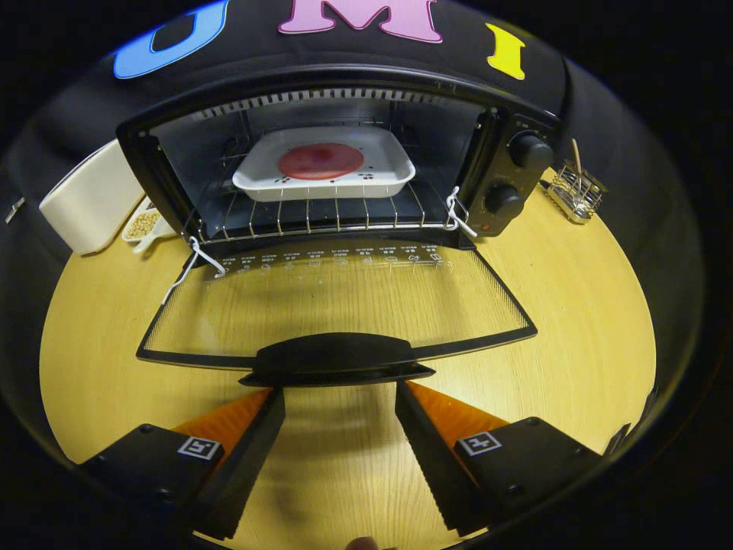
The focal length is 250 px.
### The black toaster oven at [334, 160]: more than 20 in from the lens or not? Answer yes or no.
no

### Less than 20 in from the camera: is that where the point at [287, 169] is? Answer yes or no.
yes

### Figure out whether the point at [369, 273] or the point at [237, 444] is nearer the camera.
the point at [237, 444]

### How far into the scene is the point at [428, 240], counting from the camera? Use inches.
10 in

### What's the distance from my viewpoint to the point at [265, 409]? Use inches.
4 in

